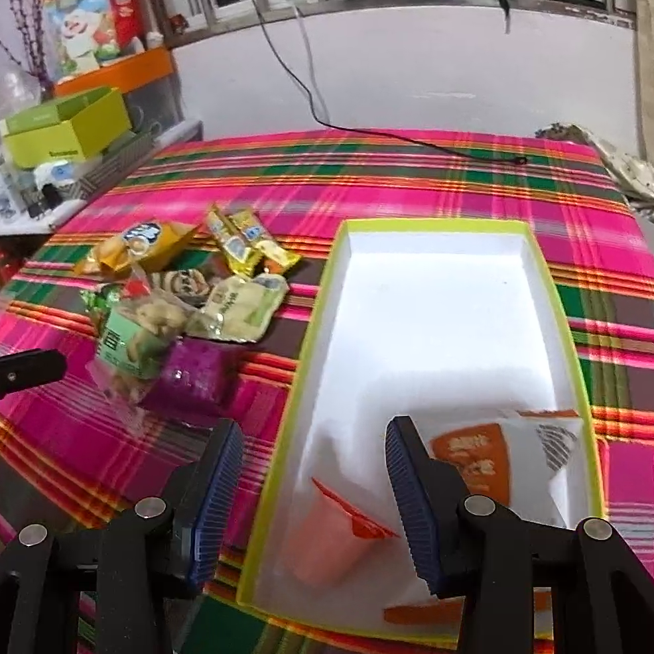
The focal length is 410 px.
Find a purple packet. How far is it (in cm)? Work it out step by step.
Position in the image: (192, 387)
Edges: (178, 421), (204, 340)
Apparent span = sqrt((204 - 178)**2 + (421 - 340)**2) = 85 px
Real span ~ 5.3 cm
Distance = focal length * real span / apparent span = 410 * 5.3 / 85 = 25.6 cm
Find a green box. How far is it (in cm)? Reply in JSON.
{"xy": [64, 108], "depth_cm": 56.4}
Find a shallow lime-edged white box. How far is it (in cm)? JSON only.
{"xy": [439, 321], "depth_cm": 26.9}
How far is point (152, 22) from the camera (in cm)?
74.4
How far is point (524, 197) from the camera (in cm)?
37.8
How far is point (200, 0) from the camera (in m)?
0.728
